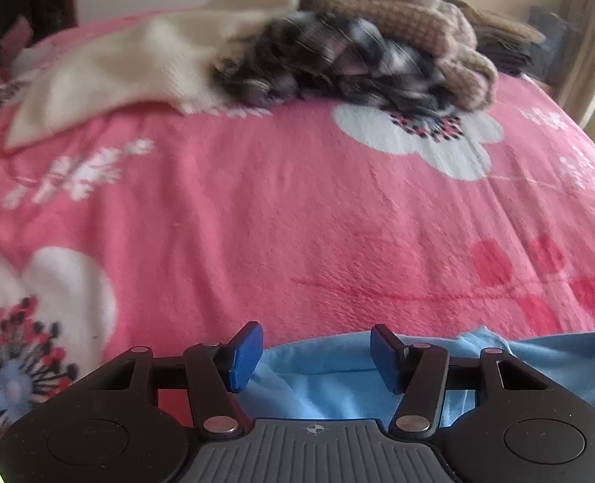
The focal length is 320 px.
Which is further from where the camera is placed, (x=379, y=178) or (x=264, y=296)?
(x=379, y=178)

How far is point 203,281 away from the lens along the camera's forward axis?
190mm

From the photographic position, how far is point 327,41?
0.26 metres

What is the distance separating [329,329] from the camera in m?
0.18

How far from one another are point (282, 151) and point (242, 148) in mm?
34

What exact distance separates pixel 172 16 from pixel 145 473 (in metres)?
0.40

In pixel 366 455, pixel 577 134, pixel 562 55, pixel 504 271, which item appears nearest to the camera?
pixel 366 455

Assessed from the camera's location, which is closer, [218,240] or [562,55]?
[218,240]

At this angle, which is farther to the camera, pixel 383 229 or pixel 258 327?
pixel 383 229

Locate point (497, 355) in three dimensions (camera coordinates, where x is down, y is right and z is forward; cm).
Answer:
(3.5, 6.1, 8.2)

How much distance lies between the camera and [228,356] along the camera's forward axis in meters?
0.10

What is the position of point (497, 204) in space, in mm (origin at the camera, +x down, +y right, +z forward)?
(-37, 191, 271)

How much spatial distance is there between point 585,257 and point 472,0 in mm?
1569

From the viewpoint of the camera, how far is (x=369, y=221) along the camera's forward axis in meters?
0.23

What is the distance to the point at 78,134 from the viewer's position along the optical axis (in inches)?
10.35

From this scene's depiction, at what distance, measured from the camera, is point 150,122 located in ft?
0.92

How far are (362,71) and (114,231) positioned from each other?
0.902 feet

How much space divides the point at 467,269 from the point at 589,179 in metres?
0.34

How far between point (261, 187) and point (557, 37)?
1.74 m

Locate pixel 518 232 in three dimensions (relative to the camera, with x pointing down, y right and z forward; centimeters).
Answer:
(-1.0, 20.3, 25.2)

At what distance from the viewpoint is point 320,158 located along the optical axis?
274 millimetres

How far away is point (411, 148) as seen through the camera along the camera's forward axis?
0.31 m

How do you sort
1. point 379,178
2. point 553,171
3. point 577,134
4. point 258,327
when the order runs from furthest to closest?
point 577,134 → point 553,171 → point 379,178 → point 258,327
